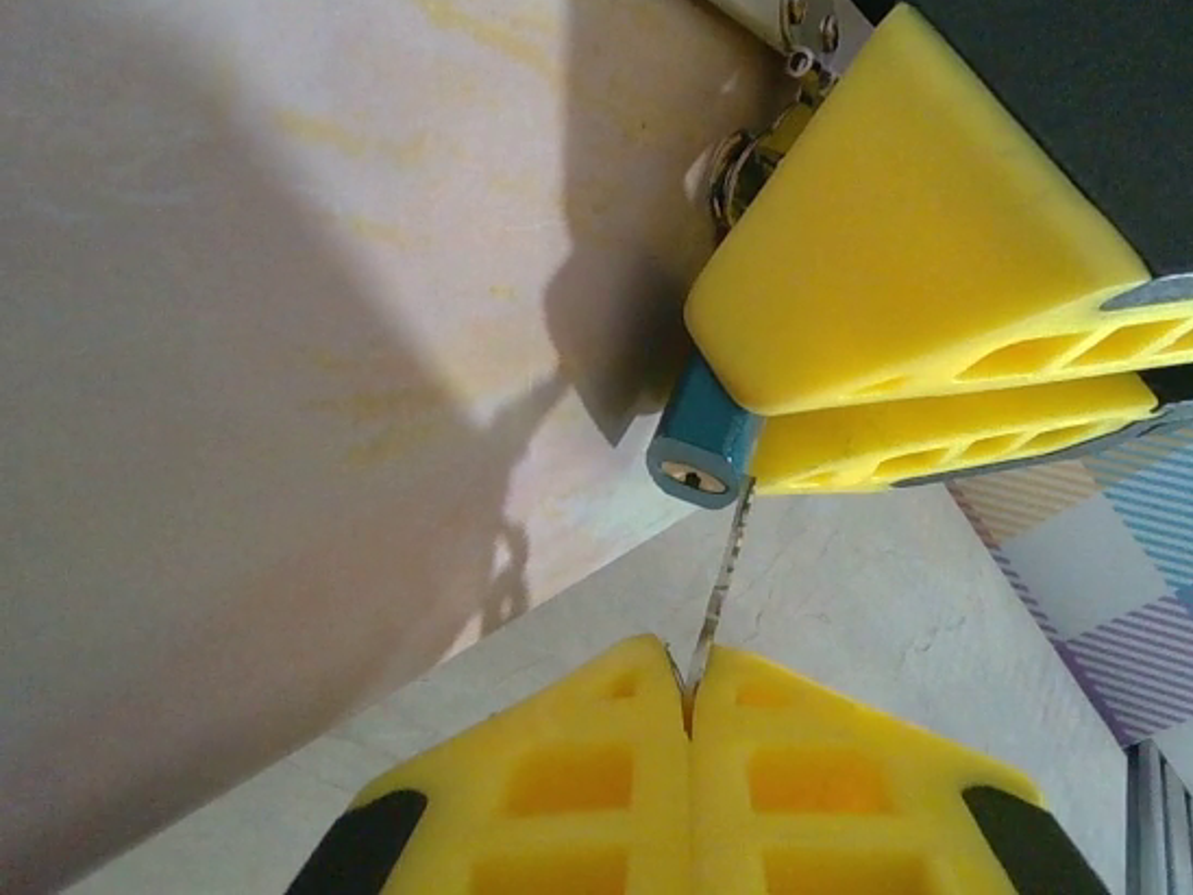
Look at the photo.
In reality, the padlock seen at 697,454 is 1.1 centimetres wide.
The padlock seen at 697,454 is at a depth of 8.7 centimetres.
